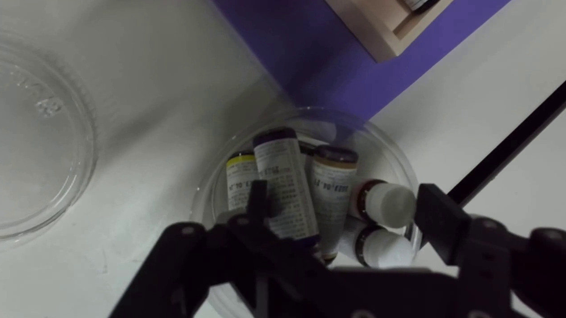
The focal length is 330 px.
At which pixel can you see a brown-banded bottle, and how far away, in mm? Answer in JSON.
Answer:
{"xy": [333, 190], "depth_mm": 168}

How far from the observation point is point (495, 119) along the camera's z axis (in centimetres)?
26.2

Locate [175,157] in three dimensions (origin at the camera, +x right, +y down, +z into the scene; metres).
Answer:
(-0.069, -0.001, 0.211)

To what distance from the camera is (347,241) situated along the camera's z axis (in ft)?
0.57

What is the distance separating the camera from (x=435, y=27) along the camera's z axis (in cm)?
23.8

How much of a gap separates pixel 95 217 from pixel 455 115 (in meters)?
0.26

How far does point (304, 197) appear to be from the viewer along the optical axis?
6.42 inches

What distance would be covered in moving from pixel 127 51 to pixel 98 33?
0.02 metres

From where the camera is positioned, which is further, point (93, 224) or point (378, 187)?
point (93, 224)

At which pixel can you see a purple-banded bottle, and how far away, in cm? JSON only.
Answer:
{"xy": [286, 185], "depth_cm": 16.2}

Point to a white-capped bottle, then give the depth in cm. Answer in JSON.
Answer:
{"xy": [391, 205], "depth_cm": 16.3}

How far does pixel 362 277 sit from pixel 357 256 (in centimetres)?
8.0

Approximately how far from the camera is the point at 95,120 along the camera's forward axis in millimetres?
199

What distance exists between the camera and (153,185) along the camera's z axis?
210 millimetres

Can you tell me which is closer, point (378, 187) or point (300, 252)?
point (300, 252)

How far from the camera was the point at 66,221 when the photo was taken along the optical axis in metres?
0.20

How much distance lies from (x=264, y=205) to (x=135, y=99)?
0.12m

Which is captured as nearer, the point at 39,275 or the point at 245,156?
the point at 245,156

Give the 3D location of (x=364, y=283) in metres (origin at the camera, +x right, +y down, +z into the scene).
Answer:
(0.023, 0.034, 0.090)

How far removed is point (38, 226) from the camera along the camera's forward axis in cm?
19.8
